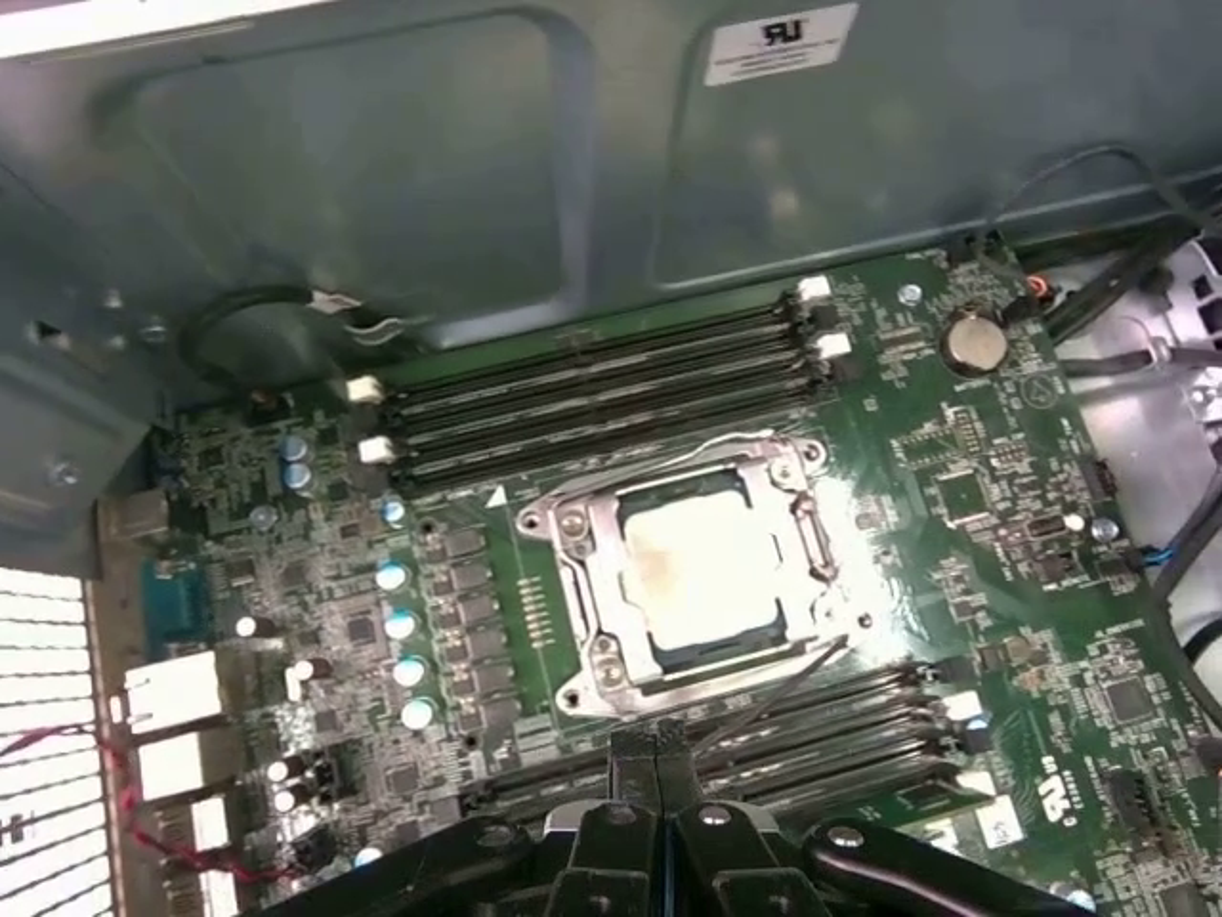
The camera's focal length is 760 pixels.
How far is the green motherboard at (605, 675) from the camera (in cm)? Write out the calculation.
True size ≈ 28.4 cm
Endpoints: (247, 748), (1141, 566)
Apparent size = √((1141 - 247)² + (748 - 566)²) = 912 px
Depth = focal length × true size / apparent size = 760 × 28.4 / 912 = 23.7 cm
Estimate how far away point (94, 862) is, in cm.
17.6
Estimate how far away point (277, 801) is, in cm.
20.8
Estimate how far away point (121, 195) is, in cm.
15.3
